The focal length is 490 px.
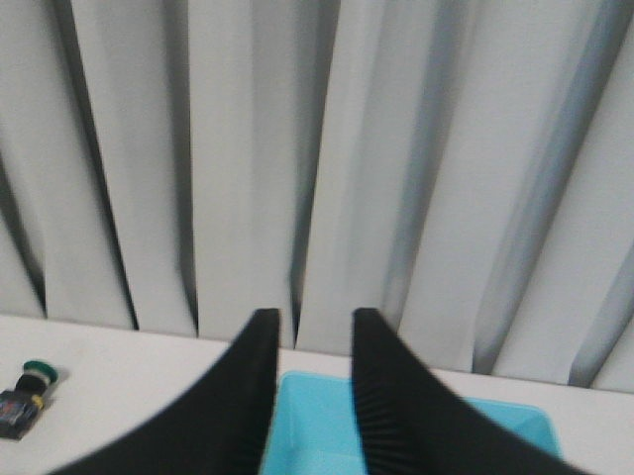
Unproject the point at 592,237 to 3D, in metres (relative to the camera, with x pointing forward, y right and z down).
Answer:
(0.465, 0.264, 0.011)

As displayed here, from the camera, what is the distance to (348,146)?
1.421 feet

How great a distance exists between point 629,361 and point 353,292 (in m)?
0.327

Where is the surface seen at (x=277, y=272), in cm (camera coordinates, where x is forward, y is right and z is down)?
(54.3, -4.0, 5.2)

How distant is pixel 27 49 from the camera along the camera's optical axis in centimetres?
42.2

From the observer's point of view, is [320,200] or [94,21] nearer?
[94,21]

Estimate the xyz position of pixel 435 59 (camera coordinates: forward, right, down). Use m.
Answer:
(0.419, 0.104, -0.142)

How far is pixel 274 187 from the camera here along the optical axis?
18.95 inches

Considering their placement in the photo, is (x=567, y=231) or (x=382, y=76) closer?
(x=382, y=76)

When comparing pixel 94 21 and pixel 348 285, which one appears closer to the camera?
pixel 94 21

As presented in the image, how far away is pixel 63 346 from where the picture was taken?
0.607 meters

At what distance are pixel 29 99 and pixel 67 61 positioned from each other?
0.168 ft

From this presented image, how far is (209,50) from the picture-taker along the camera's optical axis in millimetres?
406

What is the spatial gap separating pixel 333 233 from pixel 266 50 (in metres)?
0.182

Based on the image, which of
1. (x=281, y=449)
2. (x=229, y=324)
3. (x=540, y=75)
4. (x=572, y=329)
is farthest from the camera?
(x=229, y=324)

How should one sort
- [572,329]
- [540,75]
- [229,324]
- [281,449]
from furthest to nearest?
[229,324]
[572,329]
[281,449]
[540,75]

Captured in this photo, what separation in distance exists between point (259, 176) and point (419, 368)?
39.6 cm

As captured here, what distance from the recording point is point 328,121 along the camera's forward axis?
434 mm

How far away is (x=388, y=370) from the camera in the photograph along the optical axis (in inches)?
3.32

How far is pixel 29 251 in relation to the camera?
0.608 meters

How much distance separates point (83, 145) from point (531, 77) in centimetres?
42.0

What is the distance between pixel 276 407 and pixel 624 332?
1.294ft

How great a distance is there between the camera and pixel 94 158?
0.519 metres
